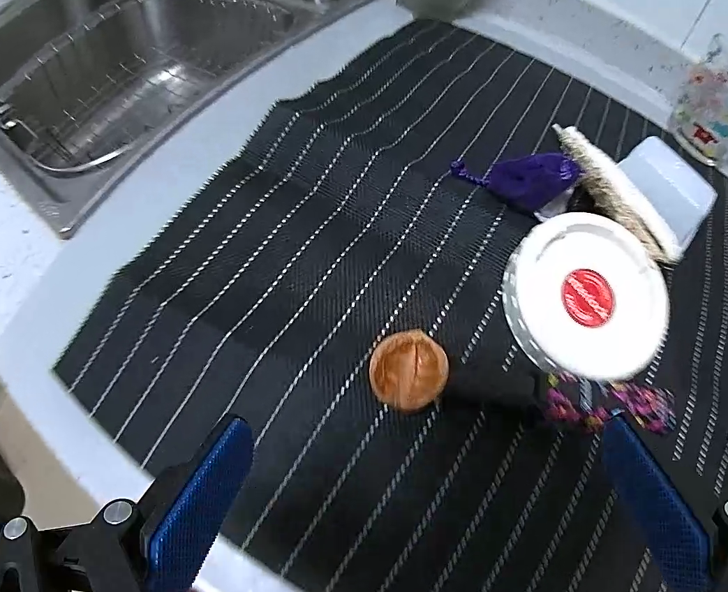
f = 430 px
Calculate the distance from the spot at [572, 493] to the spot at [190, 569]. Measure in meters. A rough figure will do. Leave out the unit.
0.17
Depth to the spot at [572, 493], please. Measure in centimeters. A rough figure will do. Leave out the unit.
17
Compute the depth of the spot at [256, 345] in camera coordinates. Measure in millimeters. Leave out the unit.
201
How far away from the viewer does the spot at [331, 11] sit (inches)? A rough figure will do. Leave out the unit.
14
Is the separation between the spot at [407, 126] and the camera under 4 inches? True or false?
false
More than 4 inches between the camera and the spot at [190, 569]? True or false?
false
